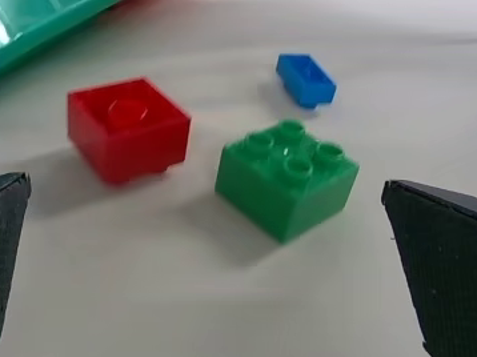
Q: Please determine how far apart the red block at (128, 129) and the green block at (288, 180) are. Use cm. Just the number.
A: 5.6
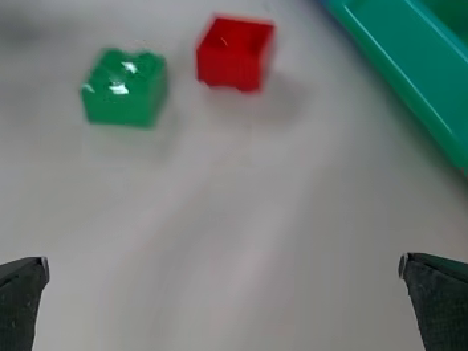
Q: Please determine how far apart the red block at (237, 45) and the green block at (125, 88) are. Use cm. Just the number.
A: 6.2
